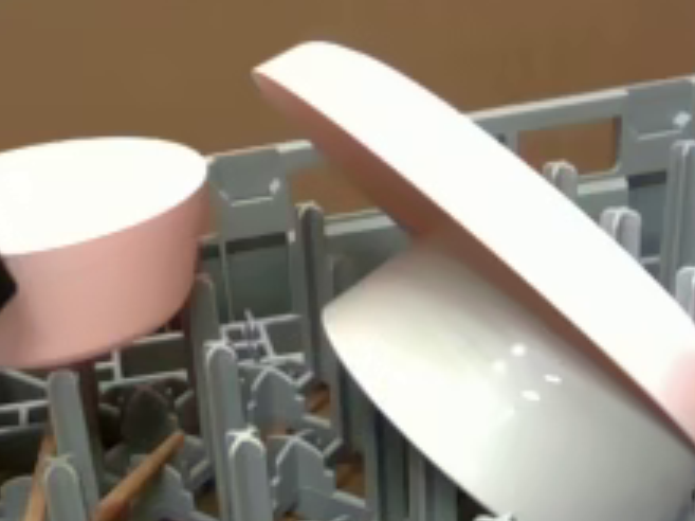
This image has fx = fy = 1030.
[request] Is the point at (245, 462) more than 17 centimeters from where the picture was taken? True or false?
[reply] True.
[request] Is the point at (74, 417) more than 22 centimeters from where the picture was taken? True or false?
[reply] True.
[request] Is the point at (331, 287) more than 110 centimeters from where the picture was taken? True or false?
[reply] False.
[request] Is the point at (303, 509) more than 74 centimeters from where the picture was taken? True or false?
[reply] False.
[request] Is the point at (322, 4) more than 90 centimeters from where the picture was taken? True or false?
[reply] False.
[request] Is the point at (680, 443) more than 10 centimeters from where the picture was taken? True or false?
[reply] True.
